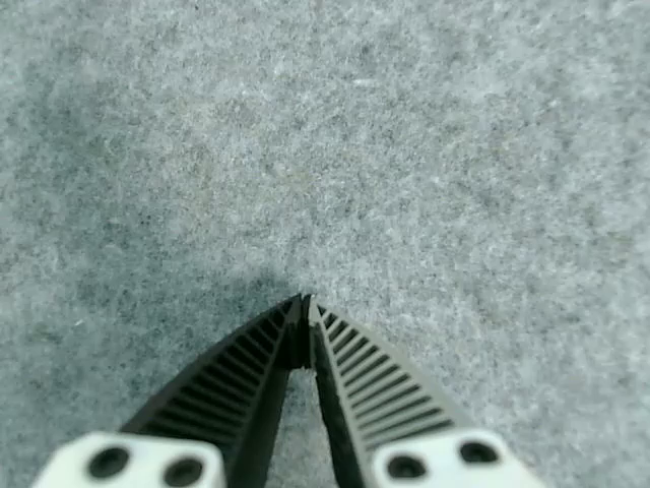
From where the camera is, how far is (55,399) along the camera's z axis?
5.91 inches

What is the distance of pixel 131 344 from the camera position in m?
0.147

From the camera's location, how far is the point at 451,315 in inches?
5.16

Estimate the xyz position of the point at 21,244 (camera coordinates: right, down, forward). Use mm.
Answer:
(-103, -1, 156)

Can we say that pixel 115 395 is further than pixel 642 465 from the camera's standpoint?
Yes

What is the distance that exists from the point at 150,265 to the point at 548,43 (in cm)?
13.7

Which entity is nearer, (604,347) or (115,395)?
(604,347)

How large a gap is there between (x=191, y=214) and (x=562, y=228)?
11.0cm

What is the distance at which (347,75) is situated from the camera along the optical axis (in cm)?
14.1

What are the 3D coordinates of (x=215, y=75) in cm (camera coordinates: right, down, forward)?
(-3.5, -5.5, 14.8)

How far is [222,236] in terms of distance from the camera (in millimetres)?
144

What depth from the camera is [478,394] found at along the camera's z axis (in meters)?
0.128

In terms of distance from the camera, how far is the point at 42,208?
0.510ft

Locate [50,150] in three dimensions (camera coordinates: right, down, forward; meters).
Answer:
(-0.093, -0.032, 0.156)

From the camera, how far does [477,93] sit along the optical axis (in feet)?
0.440

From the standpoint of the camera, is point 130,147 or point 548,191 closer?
point 548,191

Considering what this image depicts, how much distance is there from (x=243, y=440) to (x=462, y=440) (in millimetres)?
37

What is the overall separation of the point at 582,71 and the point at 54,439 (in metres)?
0.196

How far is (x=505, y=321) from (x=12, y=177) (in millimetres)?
167

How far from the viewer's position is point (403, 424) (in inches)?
3.30
